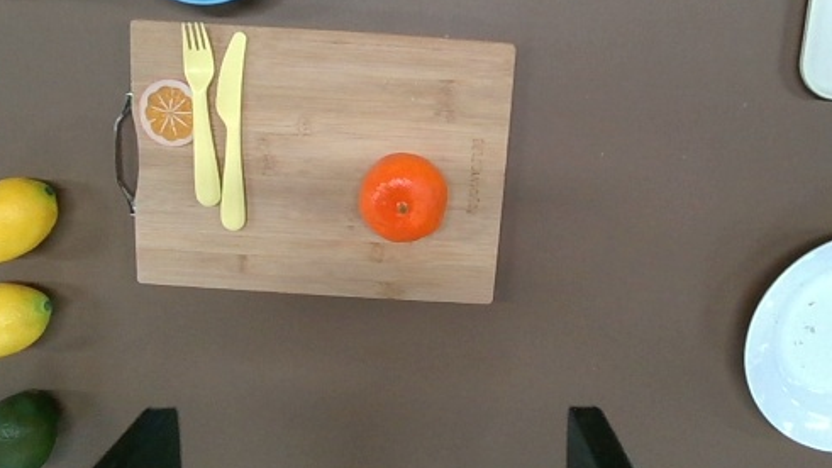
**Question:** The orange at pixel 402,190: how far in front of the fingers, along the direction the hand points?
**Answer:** ~36.6 centimeters

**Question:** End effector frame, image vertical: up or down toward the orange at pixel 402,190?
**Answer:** up

